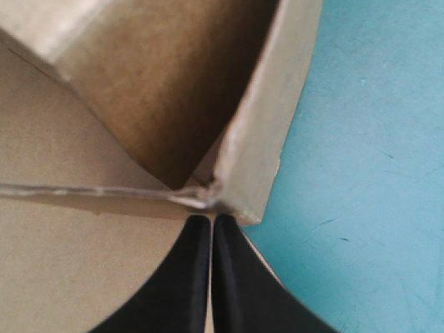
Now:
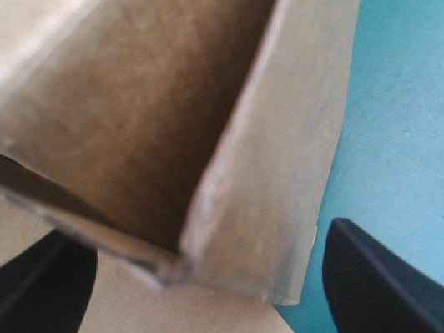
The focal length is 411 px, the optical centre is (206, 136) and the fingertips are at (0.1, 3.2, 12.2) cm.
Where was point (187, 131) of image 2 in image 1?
[185, 81]
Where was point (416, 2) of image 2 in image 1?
out of view
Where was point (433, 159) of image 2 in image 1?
[382, 105]
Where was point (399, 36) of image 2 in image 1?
out of view
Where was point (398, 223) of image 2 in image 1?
[347, 157]
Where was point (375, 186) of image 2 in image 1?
[331, 125]
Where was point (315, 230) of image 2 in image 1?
[278, 162]
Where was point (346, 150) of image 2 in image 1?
[309, 92]
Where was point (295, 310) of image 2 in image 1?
[256, 228]
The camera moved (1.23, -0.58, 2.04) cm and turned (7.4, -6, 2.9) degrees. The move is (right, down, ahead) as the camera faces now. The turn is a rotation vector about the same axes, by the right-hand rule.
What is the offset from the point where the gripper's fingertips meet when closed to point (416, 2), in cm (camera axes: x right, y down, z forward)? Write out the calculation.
Same point in image 1: out of view, so can't triangulate
Depth by eye ~ 24.9 cm
Right of the camera = (x - centre x) * depth / focal length = (416 - 206) * 24.9 / 411 = 12.7 cm
Down from the camera = (y - centre y) * depth / focal length = (2 - 136) * 24.9 / 411 = -8.1 cm
From the fingertips = (right, down, depth) - fingertips = (12.7, -8.1, 24.9) - (0.1, 3.2, 12.2) = (12.6, -11.3, 12.7) cm
Between the fingers? no
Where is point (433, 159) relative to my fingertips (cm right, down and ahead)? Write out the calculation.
Same point in image 1: (382, 105)
Lens distortion: small, but the shift is too small to rely on once the turn is undone
Depth by eye ~ 21.8 cm
Right of the camera = (x - centre x) * depth / focal length = (433 - 206) * 21.8 / 411 = 12.0 cm
Down from the camera = (y - centre y) * depth / focal length = (159 - 136) * 21.8 / 411 = 1.2 cm
From the fingertips = (right, down, depth) - fingertips = (12.0, 1.2, 21.8) - (0.1, 3.2, 12.2) = (11.9, -2.0, 9.6) cm
Between the fingers? no
